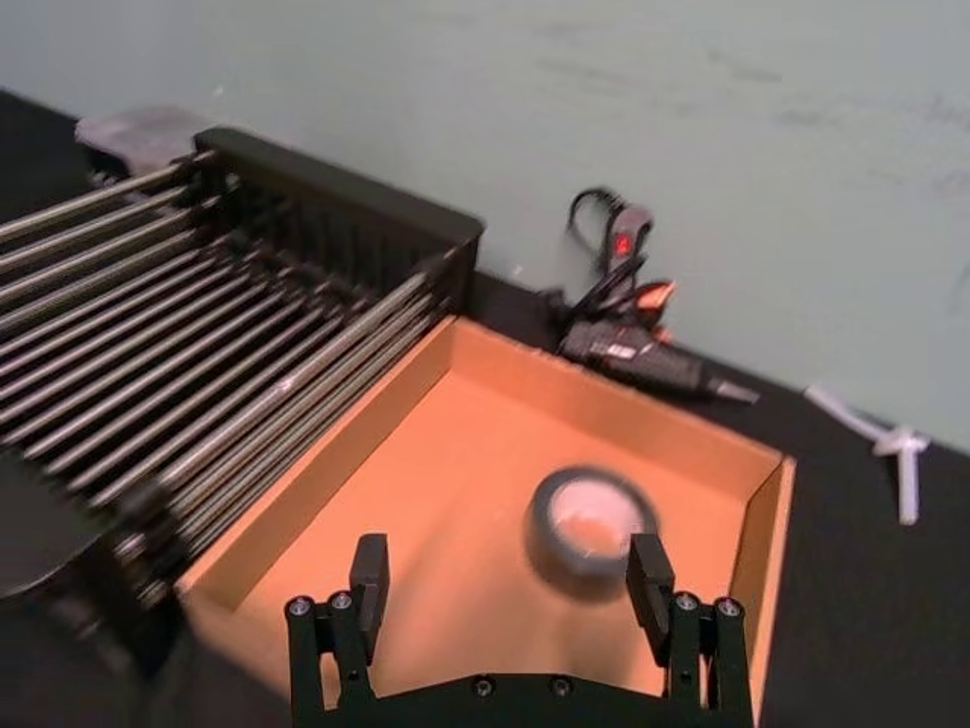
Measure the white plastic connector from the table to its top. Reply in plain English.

The white plastic connector rises 2.2cm from the table.

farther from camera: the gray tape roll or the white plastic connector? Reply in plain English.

Between the gray tape roll and the white plastic connector, the greater distance from the camera belongs to the white plastic connector.

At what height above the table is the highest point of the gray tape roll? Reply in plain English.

Measured up from the table, the highest point of the gray tape roll is at 3.0cm.

